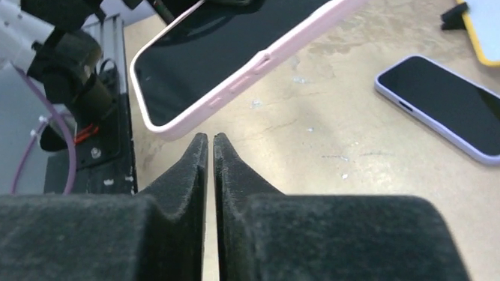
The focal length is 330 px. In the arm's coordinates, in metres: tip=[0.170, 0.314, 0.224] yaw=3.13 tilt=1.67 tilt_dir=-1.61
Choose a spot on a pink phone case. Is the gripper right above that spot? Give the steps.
Pink phone case: at (489, 160)
Spot straight below the gripper: (276, 279)
Error right in the image ≈ 0.214 m
Error up in the image ≈ 0.082 m
Image right, in the arm's axes = (cos(yaw), sin(yaw)) = (cos(3.13), sin(3.13)) = (-1.000, 0.012)
Image up, in the arm's axes = (-sin(yaw), cos(yaw)) = (-0.012, -1.000)
Move = error right × image right + error up × image up = 0.214 × (-1.000, 0.012) + 0.082 × (-0.012, -1.000) = (-0.215, -0.079) m
Target = tip + move = (0.170, 0.314) + (-0.215, -0.079) = (-0.045, 0.235) m
Distance to move = √((-0.215)² + (-0.079)²) = 0.229 m
Lined up (within 0.02 m)? 0.229 ≥ 0.02, so no
